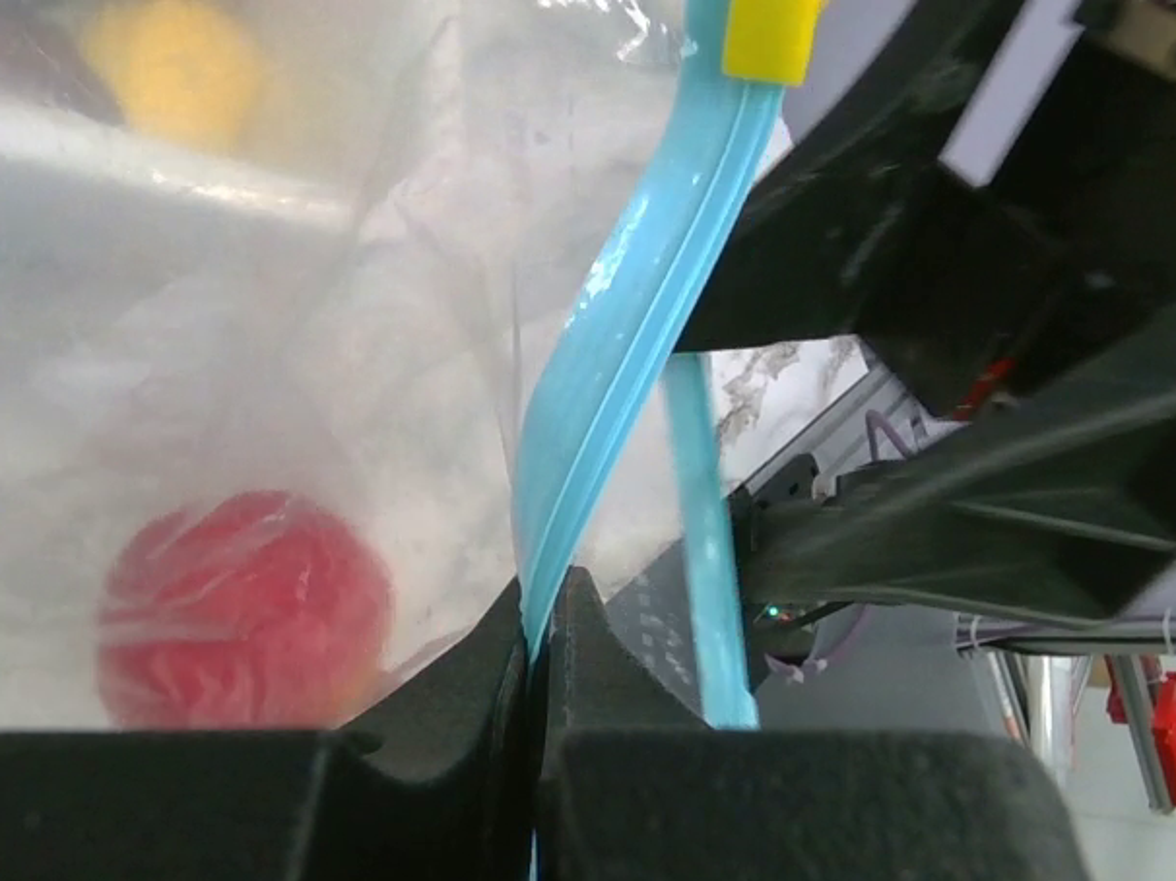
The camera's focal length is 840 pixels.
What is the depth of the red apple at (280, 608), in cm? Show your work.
Actual size ≈ 12.5 cm
Edges: (102, 611), (393, 607)
Size in pixels = √((393 − 102)² + (611 − 607)²) = 291 px
Distance from the camera = focal length × actual size ÷ size in pixels = 840 × 12.5 ÷ 291 = 36.1 cm
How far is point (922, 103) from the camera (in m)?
0.18
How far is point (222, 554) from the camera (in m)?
0.35
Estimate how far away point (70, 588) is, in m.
0.31
